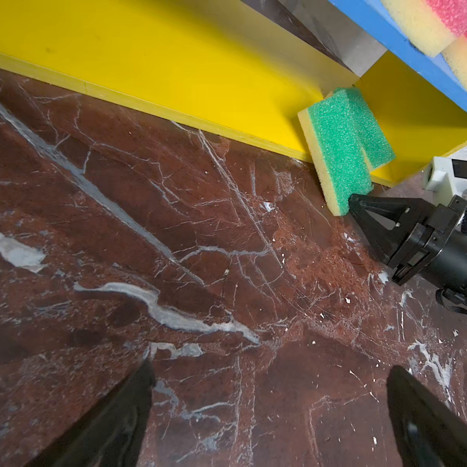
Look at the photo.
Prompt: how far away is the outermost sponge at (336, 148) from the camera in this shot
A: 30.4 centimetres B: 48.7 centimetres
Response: A

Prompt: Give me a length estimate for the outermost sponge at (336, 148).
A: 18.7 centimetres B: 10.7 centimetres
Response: B

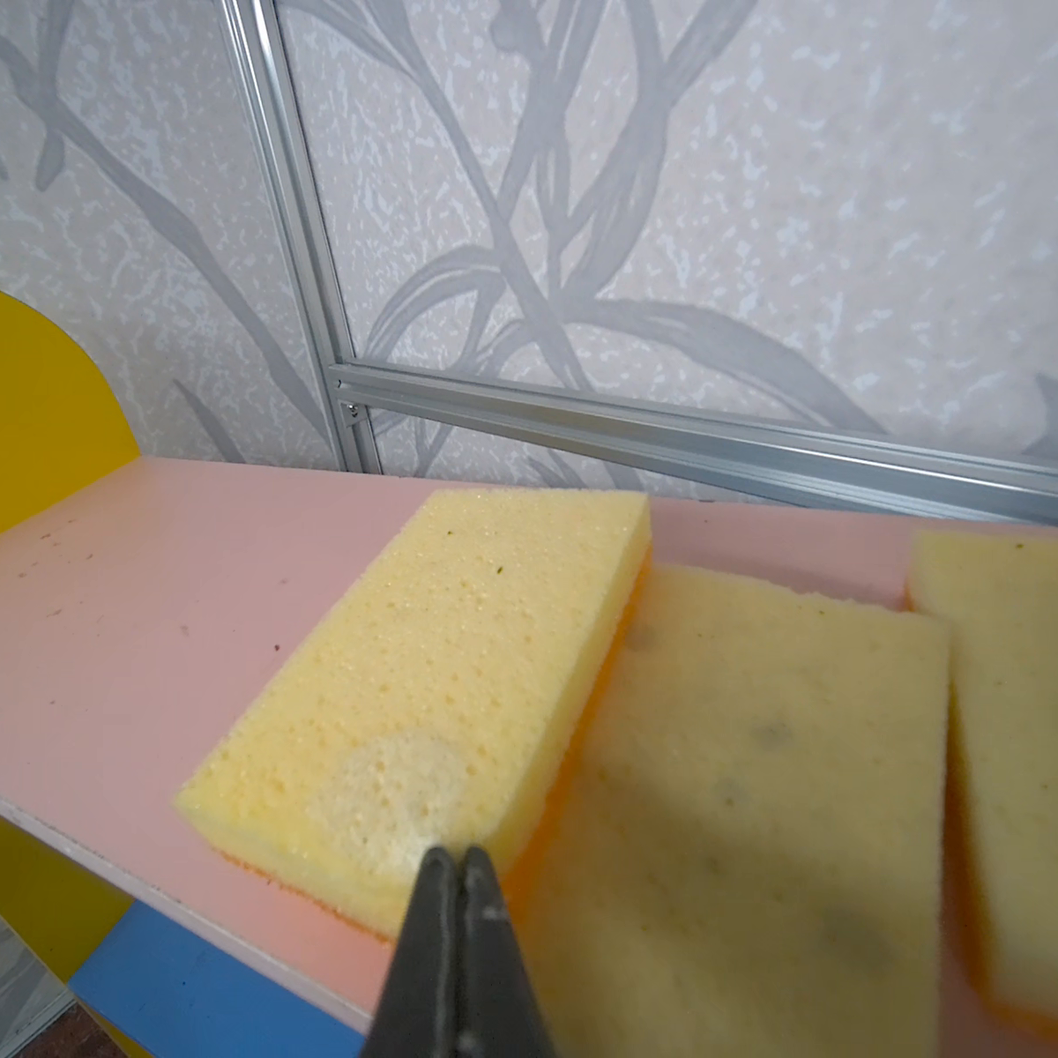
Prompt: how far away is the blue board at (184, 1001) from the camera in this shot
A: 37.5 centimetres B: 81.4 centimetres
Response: A

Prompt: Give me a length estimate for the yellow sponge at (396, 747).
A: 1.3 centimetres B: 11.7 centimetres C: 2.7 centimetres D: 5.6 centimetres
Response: B

